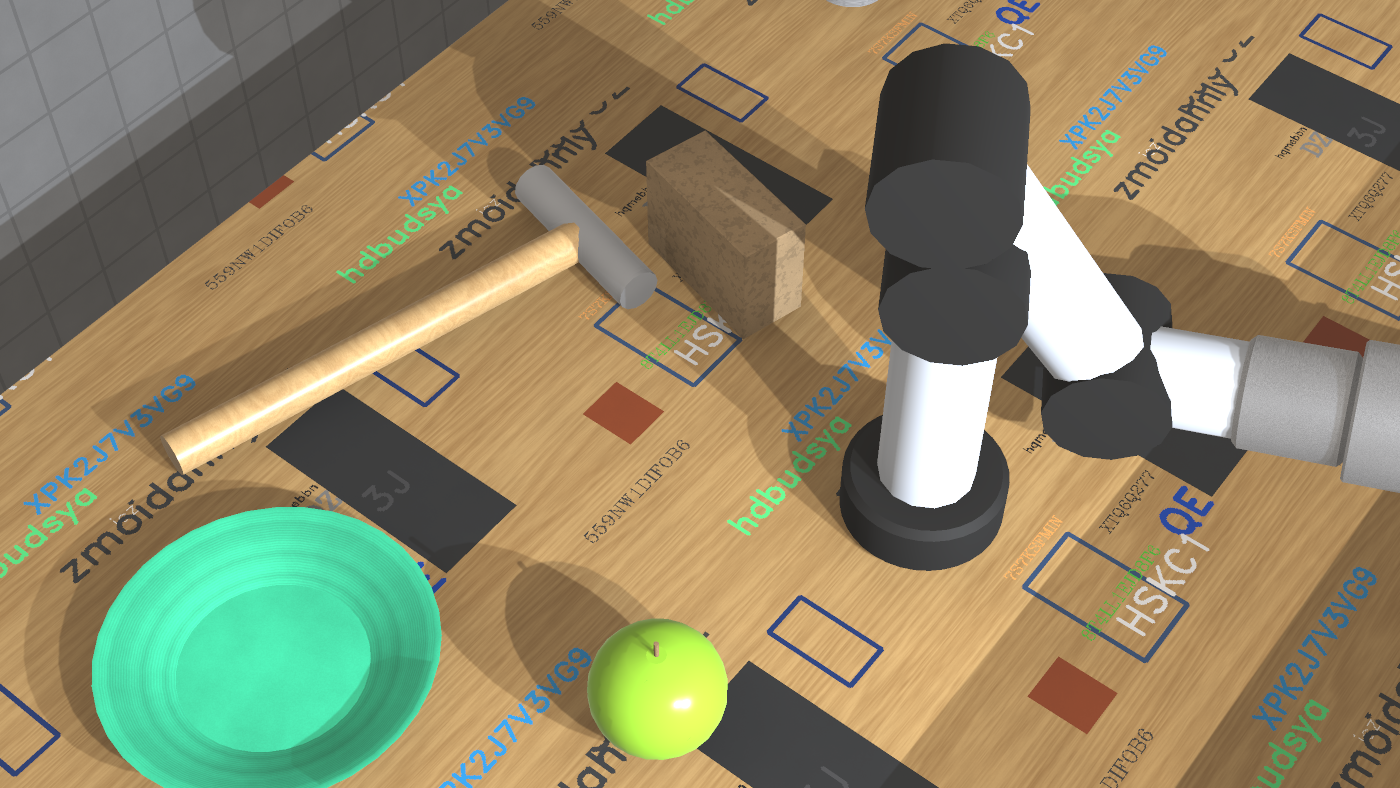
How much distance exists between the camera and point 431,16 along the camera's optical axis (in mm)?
1552

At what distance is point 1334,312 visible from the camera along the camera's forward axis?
116.5 cm

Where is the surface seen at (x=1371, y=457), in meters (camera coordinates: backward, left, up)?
(-0.986, -0.333, -0.032)

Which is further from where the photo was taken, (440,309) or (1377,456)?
(440,309)

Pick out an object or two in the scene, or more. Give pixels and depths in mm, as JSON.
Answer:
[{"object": "hammer", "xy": [427, 320], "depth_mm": 1131}, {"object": "plate", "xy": [267, 652], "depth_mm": 1015}]

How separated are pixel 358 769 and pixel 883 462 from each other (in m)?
0.31

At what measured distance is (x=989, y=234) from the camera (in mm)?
856

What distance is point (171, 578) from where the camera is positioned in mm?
1029

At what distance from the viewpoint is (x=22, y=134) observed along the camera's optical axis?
1263 millimetres

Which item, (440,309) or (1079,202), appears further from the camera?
(1079,202)

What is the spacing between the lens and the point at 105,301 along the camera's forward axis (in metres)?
1.41

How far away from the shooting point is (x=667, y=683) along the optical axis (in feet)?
3.08

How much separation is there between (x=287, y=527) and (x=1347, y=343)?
0.61 m

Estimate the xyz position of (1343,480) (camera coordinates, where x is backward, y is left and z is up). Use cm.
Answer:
(-101.0, -32.7, -4.4)

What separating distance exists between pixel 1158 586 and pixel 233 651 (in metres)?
0.48

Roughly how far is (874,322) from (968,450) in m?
0.17

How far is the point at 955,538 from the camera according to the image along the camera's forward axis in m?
1.03

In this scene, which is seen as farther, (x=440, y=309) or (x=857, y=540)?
(x=440, y=309)
